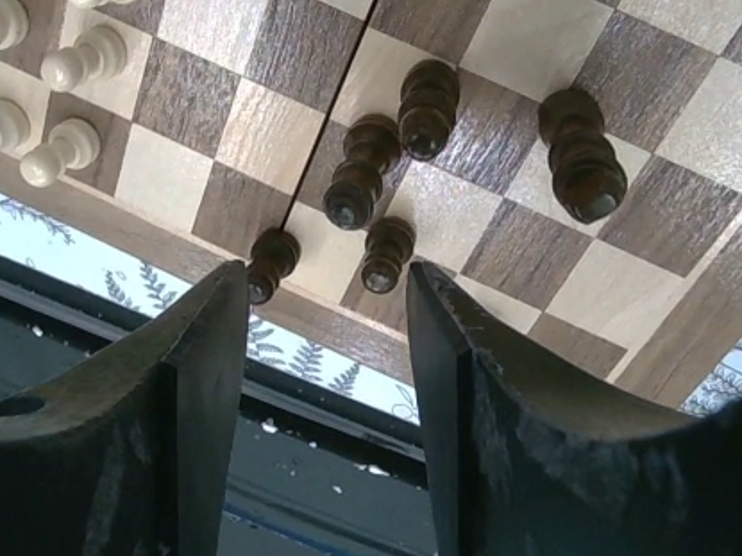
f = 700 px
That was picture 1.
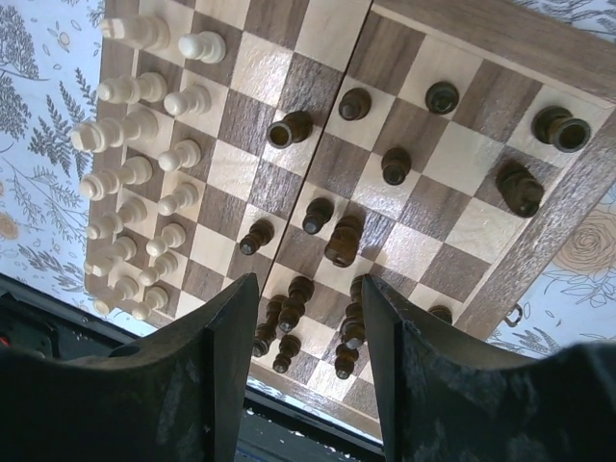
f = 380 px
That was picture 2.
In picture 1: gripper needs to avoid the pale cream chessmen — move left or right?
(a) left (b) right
b
